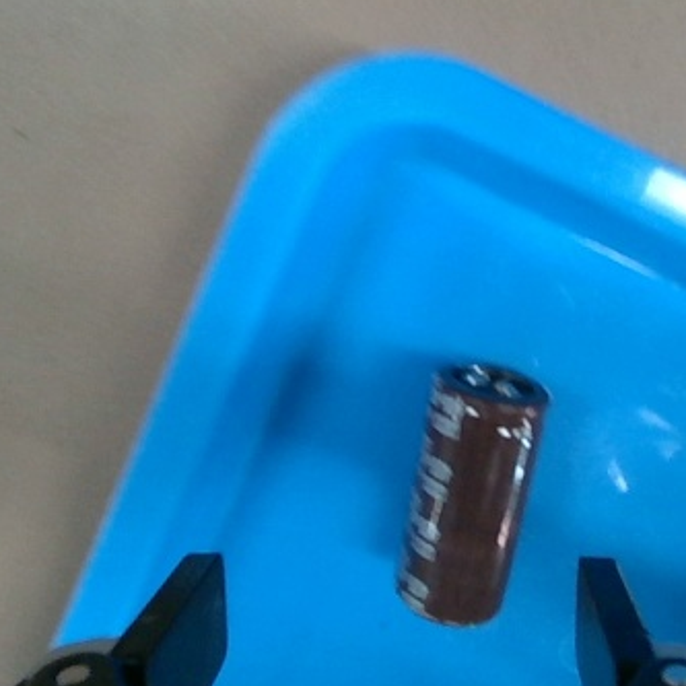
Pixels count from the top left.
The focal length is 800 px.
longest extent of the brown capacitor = 6.7 cm
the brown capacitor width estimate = 2.8 cm
